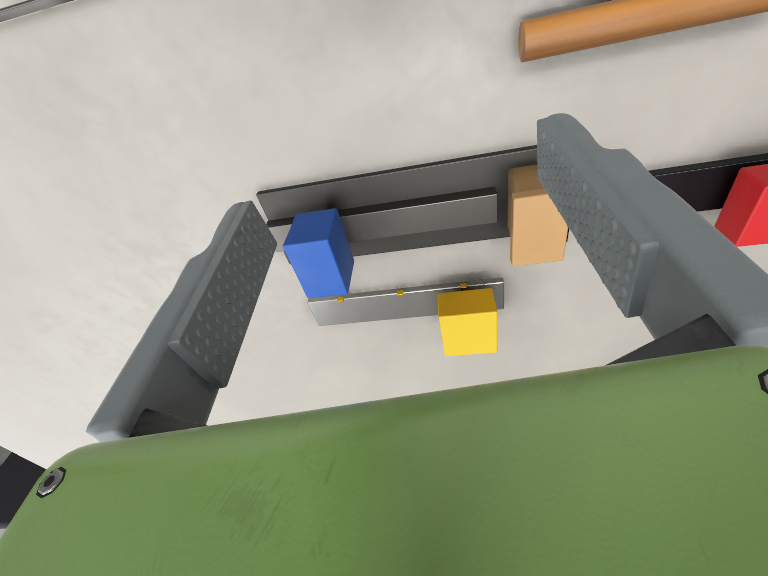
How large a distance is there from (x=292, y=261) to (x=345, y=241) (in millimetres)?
63

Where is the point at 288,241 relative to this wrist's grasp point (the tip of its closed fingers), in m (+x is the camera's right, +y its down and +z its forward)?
(-0.091, -0.006, 0.209)

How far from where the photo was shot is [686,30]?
29.1 centimetres

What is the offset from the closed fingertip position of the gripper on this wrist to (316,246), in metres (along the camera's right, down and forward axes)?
(-0.064, -0.001, 0.203)

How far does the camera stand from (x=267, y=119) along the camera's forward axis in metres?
0.36

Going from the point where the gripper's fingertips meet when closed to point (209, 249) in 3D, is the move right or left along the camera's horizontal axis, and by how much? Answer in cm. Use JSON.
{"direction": "left", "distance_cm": 6.0}

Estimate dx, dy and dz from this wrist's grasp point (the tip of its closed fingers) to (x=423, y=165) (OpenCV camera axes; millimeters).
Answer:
(36, -84, 232)

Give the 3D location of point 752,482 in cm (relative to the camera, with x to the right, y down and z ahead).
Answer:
(3.3, 1.7, 3.3)

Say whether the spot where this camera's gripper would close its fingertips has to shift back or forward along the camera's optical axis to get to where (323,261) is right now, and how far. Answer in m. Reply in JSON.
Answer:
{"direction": "forward", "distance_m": 0.215}

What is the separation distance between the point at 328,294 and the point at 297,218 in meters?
0.08

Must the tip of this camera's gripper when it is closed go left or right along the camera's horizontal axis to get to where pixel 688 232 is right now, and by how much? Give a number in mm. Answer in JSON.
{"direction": "right", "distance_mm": 55}

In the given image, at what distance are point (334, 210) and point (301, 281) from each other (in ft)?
0.26

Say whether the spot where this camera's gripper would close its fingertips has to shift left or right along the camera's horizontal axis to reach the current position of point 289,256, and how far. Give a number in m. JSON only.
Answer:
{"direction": "left", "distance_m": 0.092}

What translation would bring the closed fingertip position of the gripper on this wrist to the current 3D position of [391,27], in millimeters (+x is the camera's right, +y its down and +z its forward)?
(3, -172, 161)

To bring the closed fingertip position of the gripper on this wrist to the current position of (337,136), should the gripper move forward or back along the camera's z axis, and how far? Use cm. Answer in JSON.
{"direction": "forward", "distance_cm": 22.3}

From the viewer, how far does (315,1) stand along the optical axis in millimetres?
294

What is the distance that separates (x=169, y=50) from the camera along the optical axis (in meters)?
0.32

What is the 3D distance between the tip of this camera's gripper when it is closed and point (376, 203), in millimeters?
268

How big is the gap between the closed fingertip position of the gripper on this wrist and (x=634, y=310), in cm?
8.8

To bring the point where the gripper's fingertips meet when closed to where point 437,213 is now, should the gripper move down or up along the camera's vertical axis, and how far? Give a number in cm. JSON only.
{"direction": "up", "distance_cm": 4.0}
